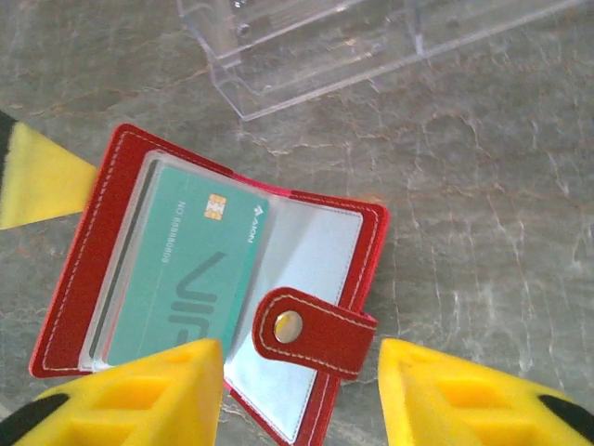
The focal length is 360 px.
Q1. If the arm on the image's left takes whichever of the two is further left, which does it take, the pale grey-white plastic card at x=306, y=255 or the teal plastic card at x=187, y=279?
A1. The teal plastic card

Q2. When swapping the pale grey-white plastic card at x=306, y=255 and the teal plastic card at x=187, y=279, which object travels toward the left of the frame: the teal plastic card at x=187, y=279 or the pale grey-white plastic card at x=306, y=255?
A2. The pale grey-white plastic card

